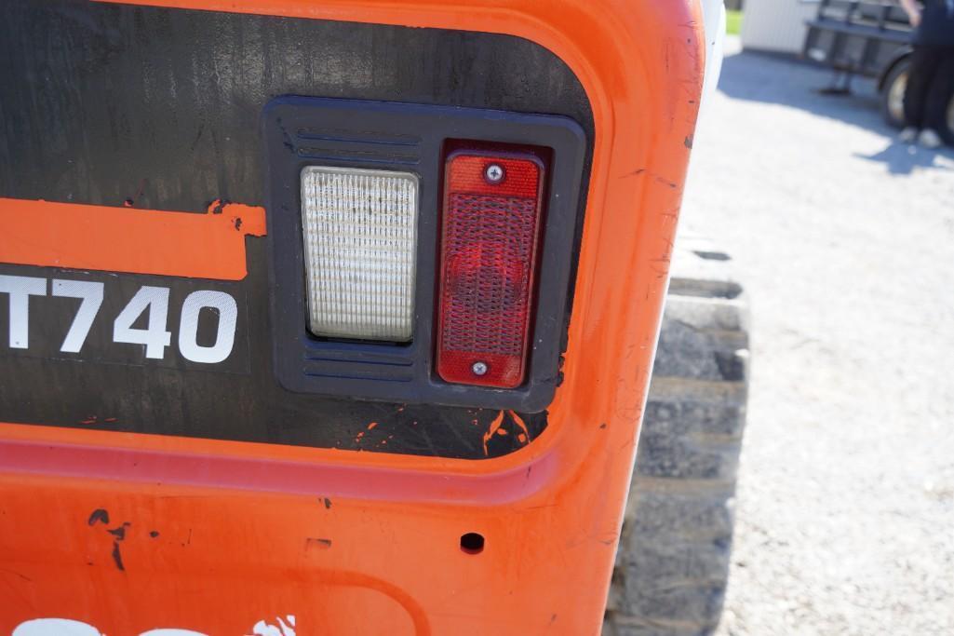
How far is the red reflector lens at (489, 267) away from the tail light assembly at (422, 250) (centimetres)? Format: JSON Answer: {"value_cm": 4.6}
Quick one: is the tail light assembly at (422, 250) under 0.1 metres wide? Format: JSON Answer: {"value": false}
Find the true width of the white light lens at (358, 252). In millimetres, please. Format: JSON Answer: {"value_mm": 74}
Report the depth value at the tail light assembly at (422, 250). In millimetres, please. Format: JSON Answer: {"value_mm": 838}
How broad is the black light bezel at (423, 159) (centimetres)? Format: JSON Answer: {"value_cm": 21.2}
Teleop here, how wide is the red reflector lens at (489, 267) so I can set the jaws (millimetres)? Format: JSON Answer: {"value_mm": 63}
